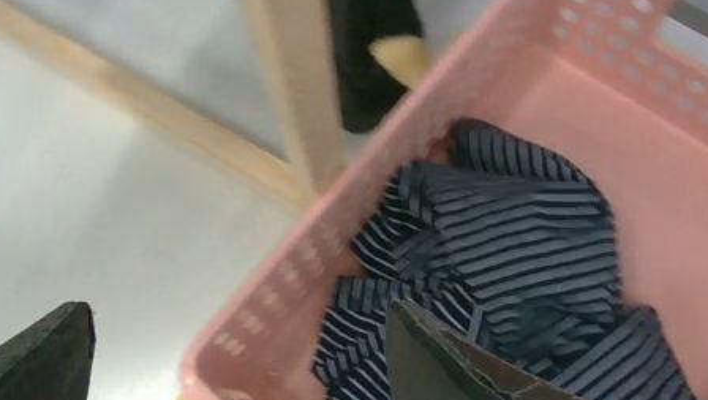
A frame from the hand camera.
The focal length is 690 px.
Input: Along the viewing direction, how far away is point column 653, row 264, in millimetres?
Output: The camera is 386 millimetres from point column 653, row 264.
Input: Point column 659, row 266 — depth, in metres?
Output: 0.385 metres or so.
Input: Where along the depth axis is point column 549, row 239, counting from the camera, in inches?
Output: Depth: 13.0 inches.
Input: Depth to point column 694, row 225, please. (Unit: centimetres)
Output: Looks like 39.2 centimetres.
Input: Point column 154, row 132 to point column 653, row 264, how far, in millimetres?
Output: It comes to 296 millimetres.
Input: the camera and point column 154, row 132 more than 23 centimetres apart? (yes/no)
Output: yes
